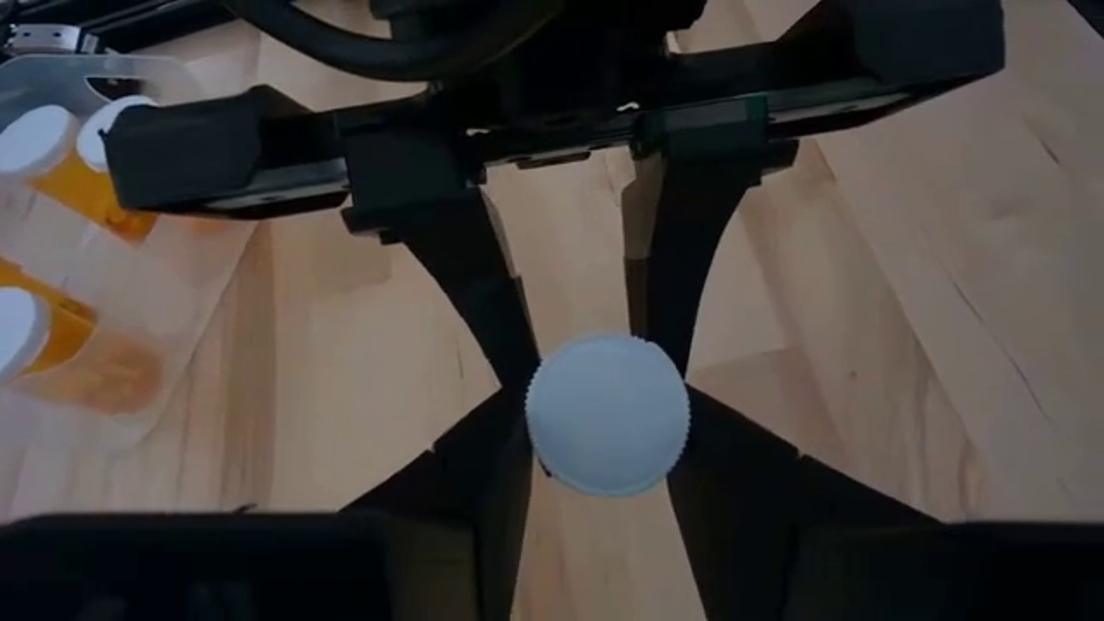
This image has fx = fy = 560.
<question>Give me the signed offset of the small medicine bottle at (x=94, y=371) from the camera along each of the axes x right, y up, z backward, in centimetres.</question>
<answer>[-22.2, -2.7, -26.5]</answer>
